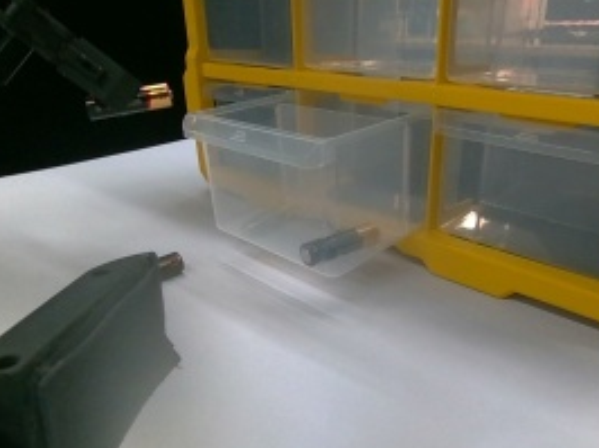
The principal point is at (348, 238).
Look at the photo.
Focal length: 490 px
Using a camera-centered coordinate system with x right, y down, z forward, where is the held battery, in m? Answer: -0.121, -0.087, 0.298
